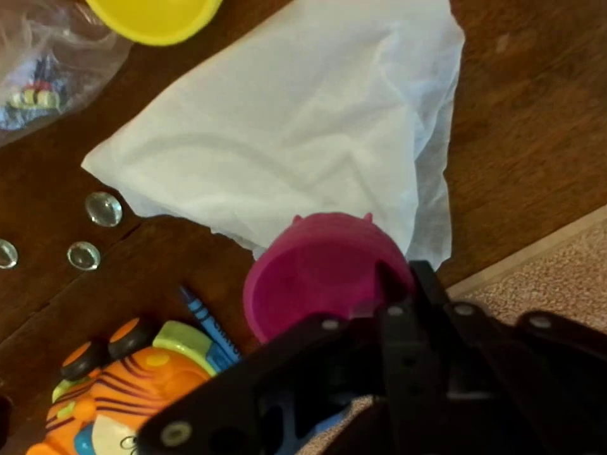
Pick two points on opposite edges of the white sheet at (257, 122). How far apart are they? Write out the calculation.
True size ≈ 15.1 cm
Opposite edges: (136, 115), (449, 135)
Size in the image = √((449 − 136)² + (135 − 115)²) = 314 px
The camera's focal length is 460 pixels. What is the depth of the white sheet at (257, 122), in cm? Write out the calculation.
Distance = focal length × true size ÷ size in the image = 460 × 15.1 ÷ 314 = 22.1 cm
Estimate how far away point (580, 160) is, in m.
0.22
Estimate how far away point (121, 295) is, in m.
0.29
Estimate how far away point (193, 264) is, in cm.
27.4
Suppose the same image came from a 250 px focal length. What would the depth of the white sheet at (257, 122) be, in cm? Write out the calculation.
Distance = focal length × true size ÷ size in the image = 250 × 15.1 ÷ 314 = 12.0 cm
